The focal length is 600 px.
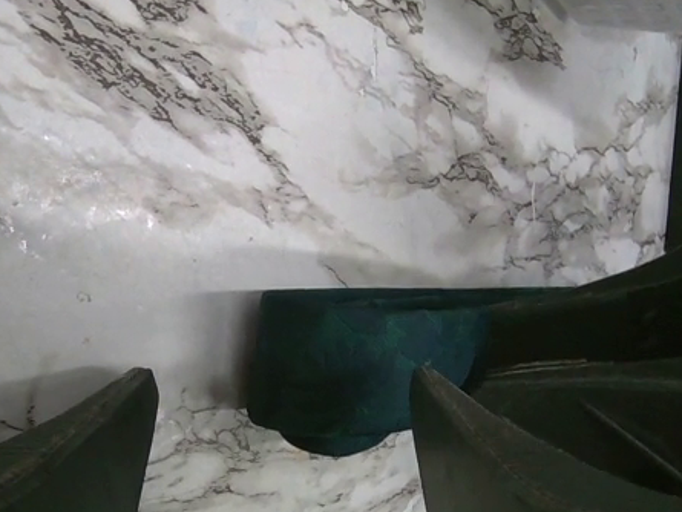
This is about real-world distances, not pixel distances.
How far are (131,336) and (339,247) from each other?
0.081 metres

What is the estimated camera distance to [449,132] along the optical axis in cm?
25.2

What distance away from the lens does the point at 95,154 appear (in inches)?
5.68

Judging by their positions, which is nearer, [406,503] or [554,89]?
[406,503]

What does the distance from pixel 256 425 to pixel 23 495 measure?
0.094m

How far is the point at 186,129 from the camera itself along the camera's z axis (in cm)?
16.2

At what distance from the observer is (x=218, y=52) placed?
16.9cm

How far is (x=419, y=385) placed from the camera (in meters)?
0.141

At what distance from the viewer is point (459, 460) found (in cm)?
10.2

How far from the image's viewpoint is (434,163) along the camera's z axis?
0.245 meters

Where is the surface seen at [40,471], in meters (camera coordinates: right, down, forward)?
(-0.043, 0.031, 0.082)

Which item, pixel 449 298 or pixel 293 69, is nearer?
pixel 293 69

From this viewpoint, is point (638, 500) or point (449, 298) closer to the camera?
point (638, 500)

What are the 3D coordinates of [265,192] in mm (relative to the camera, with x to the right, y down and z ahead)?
(-23, -19, 183)

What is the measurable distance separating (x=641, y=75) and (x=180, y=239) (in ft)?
1.179

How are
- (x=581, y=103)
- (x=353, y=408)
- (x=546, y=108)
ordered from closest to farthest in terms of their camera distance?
1. (x=353, y=408)
2. (x=546, y=108)
3. (x=581, y=103)

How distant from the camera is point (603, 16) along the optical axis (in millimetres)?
298

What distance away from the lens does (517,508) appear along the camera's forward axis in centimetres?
7.5

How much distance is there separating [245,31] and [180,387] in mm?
103

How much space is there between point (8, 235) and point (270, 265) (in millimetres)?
76

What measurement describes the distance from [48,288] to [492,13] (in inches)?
8.67

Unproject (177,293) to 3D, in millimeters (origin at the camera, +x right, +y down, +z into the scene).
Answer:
(-45, 10, 161)

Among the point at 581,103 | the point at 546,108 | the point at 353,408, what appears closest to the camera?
the point at 353,408
